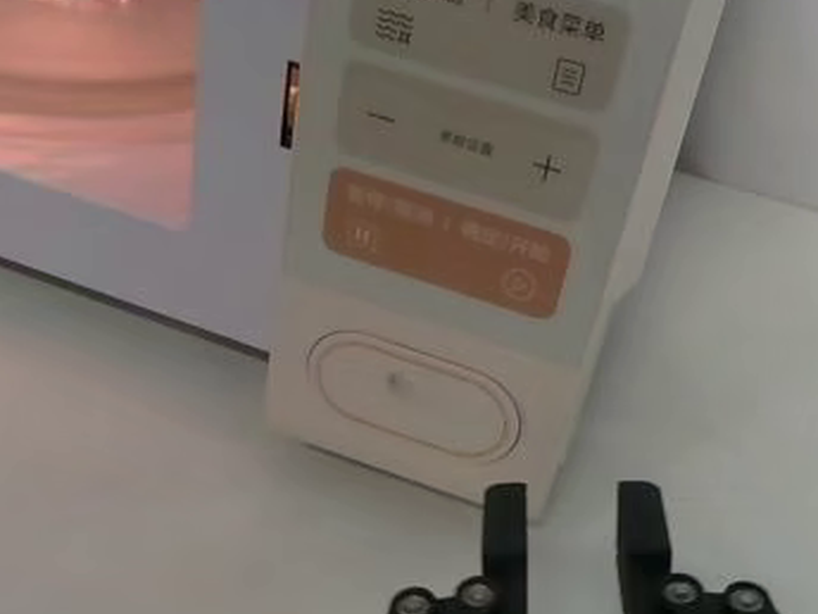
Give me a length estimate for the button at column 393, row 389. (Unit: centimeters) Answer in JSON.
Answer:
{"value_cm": 5.7}
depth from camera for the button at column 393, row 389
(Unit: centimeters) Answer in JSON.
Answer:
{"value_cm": 24.1}
